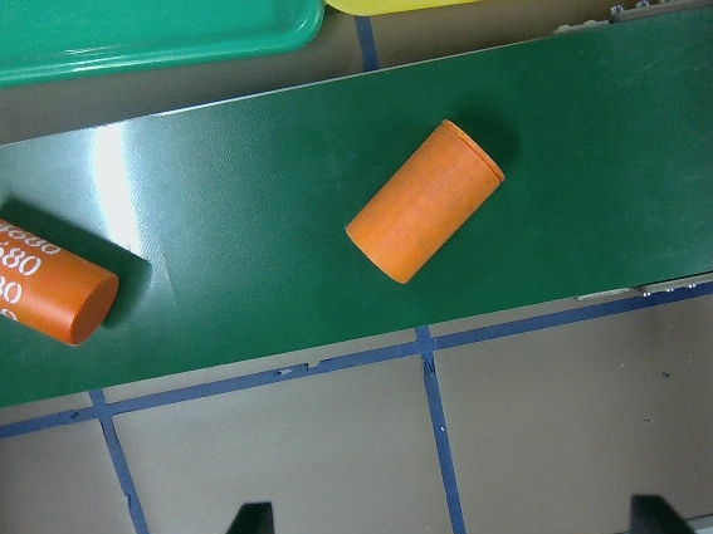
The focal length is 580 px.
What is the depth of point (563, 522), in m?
0.465
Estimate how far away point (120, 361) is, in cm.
35.3
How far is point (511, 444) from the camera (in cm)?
44.8
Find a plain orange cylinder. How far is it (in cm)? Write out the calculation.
Location: (445, 181)
Endpoints: (371, 259), (478, 145)
Span in the image = sqrt((478 - 371)**2 + (259 - 145)**2) = 156 px
True span ~ 8.2 cm
Distance = focal length * true span / span in the image = 580 * 8.2 / 156 = 30.5 cm
